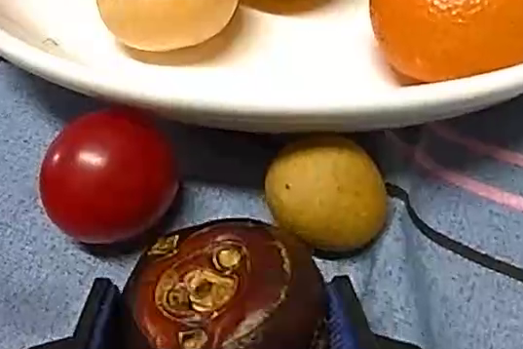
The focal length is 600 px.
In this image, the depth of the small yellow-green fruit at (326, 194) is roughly twelve centimetres.
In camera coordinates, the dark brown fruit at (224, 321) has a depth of ten centimetres.
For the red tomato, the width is three centimetres.
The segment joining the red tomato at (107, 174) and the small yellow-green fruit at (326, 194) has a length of five centimetres.
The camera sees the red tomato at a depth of thirteen centimetres.
